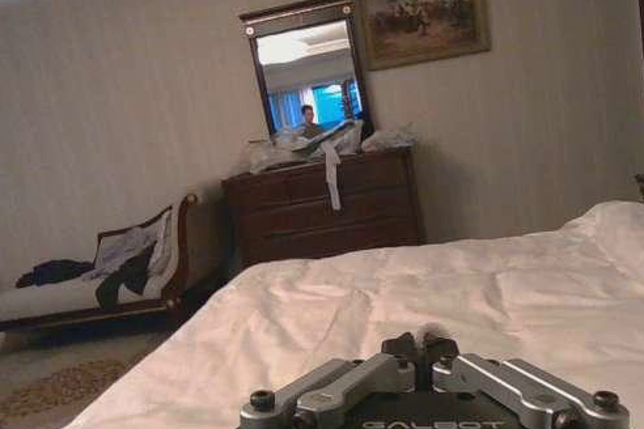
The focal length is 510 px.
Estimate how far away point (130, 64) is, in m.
3.545
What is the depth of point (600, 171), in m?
3.506
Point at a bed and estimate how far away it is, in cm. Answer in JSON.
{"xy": [501, 306], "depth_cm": 105.7}
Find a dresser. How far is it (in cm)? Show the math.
Position in the image: (321, 217)
Opposite edges: (229, 219), (416, 194)
Apparent span = √((416 − 229)² + (219 − 194)²) = 189 px
True span ≈ 117.4 cm
Depth = focal length × true span ÷ apparent span = 510 × 117.4 ÷ 189 = 316.8 cm
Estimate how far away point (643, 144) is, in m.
3.451
